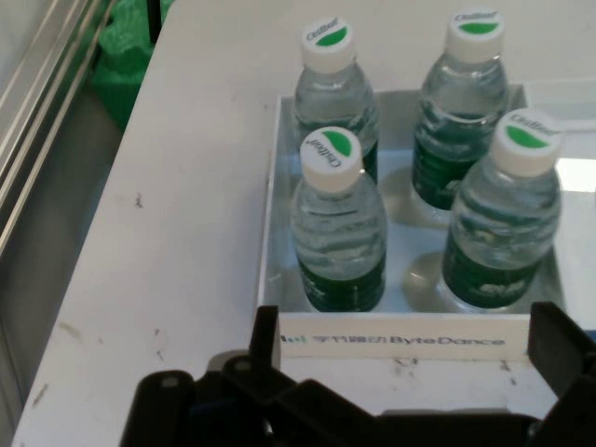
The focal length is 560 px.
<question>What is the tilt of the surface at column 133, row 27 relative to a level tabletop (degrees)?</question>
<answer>4</answer>
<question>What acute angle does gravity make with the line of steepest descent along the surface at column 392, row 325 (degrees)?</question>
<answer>1</answer>
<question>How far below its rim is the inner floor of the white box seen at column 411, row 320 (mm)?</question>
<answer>79</answer>
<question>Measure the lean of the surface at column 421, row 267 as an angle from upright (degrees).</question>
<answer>89</answer>
